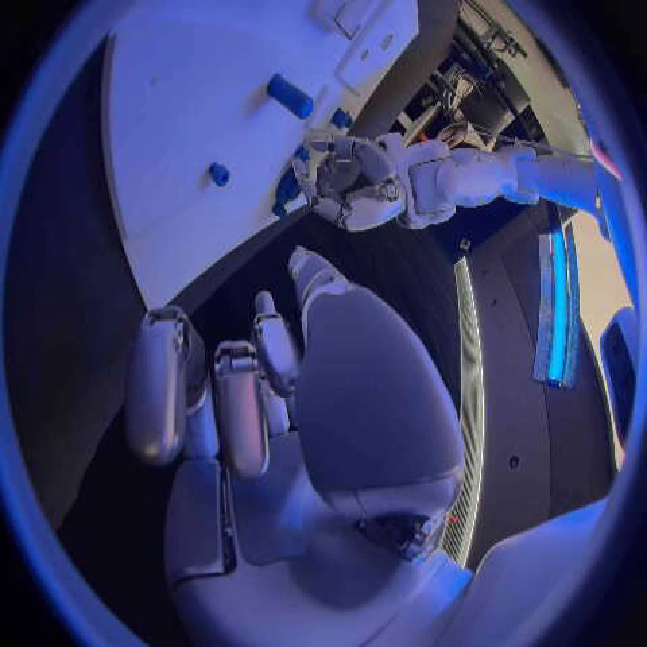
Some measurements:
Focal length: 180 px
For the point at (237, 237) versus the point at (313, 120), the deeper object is the point at (237, 237).
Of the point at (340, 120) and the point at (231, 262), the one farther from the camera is the point at (231, 262).
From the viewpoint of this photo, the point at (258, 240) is 0.343 m away.
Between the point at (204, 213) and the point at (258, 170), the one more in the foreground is the point at (204, 213).
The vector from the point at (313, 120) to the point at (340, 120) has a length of 0.046 m.
